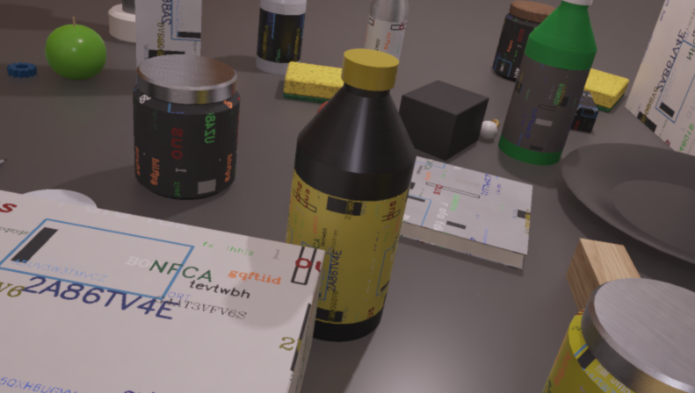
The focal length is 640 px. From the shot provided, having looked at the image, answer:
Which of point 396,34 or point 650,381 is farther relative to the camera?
point 396,34

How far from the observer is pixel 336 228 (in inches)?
14.01

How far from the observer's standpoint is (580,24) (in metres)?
0.616

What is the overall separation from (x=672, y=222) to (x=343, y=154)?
0.400 metres

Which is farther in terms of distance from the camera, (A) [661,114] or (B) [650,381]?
(A) [661,114]

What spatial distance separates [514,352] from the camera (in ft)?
1.354

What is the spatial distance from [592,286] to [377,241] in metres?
0.175

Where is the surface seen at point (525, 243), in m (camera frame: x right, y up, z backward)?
(0.141, -0.037, -0.504)

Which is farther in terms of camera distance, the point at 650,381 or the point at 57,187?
the point at 57,187

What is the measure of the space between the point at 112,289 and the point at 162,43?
436 mm

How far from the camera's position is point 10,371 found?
9.84 inches

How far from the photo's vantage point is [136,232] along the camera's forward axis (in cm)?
34.3

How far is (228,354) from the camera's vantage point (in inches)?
10.81

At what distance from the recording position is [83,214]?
1.151 feet

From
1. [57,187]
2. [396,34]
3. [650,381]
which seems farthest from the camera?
[396,34]

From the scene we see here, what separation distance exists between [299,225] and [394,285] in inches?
4.55

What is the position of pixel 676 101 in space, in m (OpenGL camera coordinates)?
(0.395, 0.115, -0.772)

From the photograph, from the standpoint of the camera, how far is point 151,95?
1.555 ft

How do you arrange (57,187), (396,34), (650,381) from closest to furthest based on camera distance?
(650,381) → (57,187) → (396,34)

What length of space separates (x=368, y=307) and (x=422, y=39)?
745 millimetres

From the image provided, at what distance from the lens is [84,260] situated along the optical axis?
12.44 inches

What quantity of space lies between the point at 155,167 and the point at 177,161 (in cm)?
2.0

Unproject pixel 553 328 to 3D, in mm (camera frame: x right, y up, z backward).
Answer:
(141, -91, -440)
